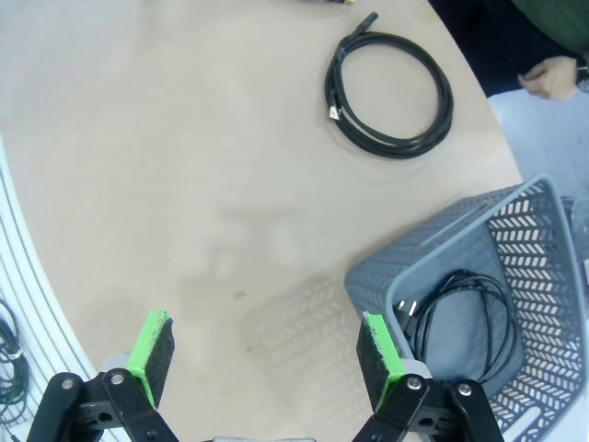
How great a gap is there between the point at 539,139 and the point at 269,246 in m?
1.851

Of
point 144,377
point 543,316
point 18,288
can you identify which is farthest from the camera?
point 543,316

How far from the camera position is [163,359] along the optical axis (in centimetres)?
10.6

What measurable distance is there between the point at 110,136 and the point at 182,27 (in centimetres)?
15.0

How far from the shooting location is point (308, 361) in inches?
13.41

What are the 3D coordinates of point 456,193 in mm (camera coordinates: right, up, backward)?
(197, 43, -374)

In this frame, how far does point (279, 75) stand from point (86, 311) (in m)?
0.330

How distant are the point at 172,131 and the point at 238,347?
0.767 ft

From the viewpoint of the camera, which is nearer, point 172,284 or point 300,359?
point 172,284

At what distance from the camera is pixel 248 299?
33.1 centimetres

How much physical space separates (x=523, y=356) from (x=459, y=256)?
0.213 meters

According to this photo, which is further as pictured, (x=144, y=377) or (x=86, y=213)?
(x=86, y=213)

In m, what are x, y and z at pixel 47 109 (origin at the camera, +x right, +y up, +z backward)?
(-0.286, 0.138, -0.293)

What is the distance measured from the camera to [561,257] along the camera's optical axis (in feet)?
0.911

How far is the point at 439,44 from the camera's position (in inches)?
14.87

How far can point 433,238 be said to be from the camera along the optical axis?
0.277 meters

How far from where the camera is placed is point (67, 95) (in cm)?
29.8

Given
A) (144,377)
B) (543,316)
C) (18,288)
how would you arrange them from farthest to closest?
1. (543,316)
2. (18,288)
3. (144,377)

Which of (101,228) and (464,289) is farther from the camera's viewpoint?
(464,289)

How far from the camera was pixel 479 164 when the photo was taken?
38.2cm

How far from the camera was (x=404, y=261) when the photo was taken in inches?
10.11

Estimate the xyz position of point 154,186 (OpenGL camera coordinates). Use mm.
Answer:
(-142, 43, -316)

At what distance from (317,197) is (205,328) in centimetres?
17.7
